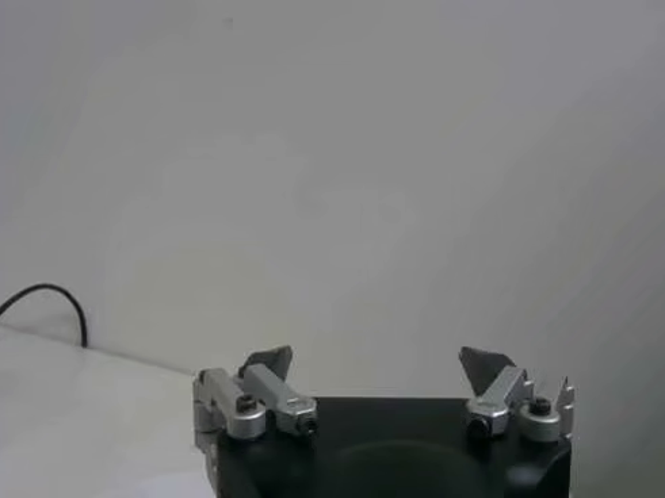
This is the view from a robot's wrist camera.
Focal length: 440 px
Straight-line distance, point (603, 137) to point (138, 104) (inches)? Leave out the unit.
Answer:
22.8
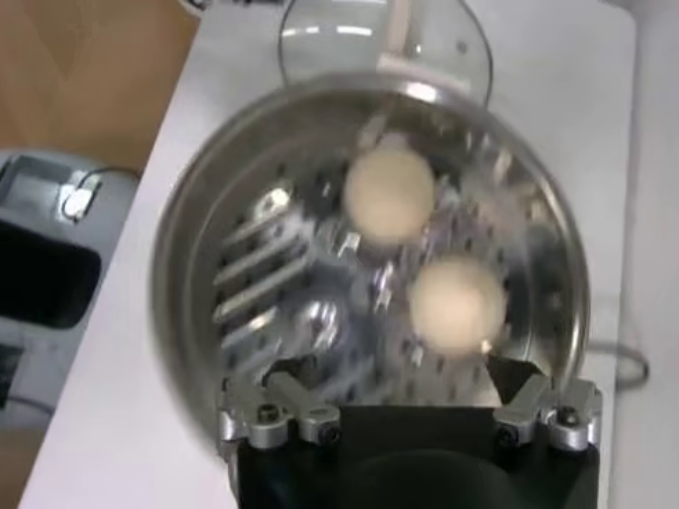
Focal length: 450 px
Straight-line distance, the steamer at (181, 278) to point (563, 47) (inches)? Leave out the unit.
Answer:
24.0
